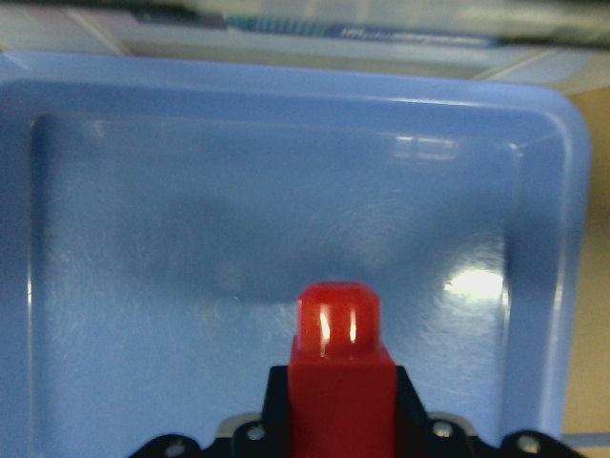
**Question:** Work out how far the spot at column 88, row 265 is from the camera's viewpoint. No need to be exact.
**Answer:** 10 in

**Question:** How much distance lies between the spot at column 88, row 265 and the spot at column 257, row 67, point to point? No need to be exact.
**Answer:** 6 in

**Question:** How far away from the viewer does the spot at column 257, row 67 sit? No need to be exact.
**Answer:** 9 in

**Question:** Camera-to-spot at column 346, row 333 range? No need to be exact.
**Answer:** 6 in

**Question:** Give the 3D distance separating the spot at column 218, row 138 and the spot at column 180, row 288. No need to be exact.
**Answer:** 4 in

**Question:** Find the depth of the spot at column 180, row 288. No need to be exact.
**Answer:** 10 in

**Question:** Depth reading at the spot at column 218, row 138? No need to be exact.
**Answer:** 10 in

